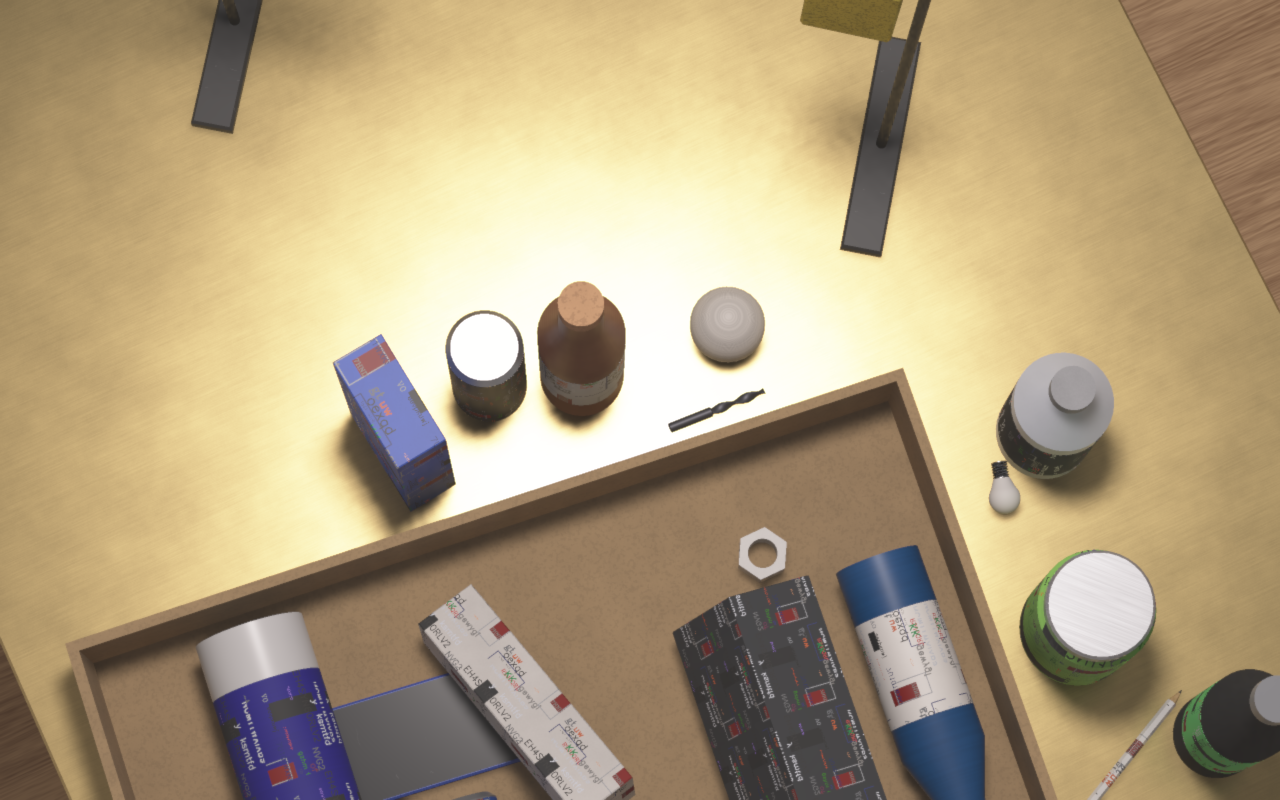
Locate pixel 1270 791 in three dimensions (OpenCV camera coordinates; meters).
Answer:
(0.437, 0.271, 2.488)

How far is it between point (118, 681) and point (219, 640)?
107 mm

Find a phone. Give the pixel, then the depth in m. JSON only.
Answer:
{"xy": [418, 739], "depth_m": 2.476}

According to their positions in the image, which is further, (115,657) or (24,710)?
(24,710)

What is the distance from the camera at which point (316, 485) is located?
2.520 metres

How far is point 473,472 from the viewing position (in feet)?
8.278

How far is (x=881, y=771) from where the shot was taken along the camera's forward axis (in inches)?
97.79

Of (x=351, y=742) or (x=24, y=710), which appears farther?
(x=24, y=710)

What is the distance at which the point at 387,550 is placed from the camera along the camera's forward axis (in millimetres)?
2443

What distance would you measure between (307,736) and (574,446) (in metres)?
0.287

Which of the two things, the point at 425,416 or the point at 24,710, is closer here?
the point at 425,416

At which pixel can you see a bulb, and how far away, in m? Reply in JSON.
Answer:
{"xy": [1003, 490], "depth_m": 2.504}

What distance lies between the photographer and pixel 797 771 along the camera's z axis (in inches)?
93.36

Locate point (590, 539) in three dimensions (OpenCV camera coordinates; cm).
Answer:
(-3.5, 9.8, 251.2)

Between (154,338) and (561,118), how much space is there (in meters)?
0.330

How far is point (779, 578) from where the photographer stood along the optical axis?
250.9cm

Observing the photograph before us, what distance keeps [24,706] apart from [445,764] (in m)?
0.810

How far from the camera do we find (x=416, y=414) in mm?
2351

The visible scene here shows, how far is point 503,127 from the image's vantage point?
2.571 meters
